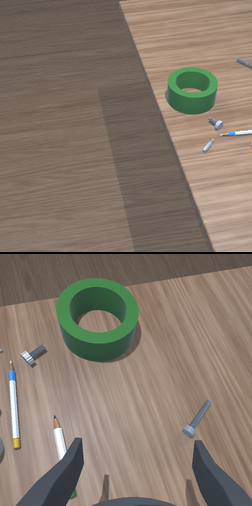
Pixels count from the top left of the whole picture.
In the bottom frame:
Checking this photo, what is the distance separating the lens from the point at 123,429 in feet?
0.942

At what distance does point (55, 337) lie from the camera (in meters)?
0.329

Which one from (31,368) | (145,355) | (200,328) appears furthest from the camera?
(200,328)

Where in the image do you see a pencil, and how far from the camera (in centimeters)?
(14, 408), 27.6 centimeters

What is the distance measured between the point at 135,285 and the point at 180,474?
1.000ft

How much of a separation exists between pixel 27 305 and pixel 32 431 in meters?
0.195

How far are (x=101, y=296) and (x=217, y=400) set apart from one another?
0.225 m

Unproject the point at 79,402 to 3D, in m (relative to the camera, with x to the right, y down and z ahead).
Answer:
(-0.061, 0.029, 0.295)

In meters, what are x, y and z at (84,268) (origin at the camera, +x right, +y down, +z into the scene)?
(-0.262, -0.702, 1.412)

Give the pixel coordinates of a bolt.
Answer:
[196,419]

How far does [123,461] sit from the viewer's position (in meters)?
0.272

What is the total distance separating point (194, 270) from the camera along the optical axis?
1517mm

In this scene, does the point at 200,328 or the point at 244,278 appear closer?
the point at 200,328

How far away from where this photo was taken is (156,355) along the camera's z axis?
1.102ft

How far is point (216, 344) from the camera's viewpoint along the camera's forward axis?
356 mm

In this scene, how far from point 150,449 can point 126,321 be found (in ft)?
0.551

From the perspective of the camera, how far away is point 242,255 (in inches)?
64.46

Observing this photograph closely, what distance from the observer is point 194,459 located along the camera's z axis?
0.154 metres
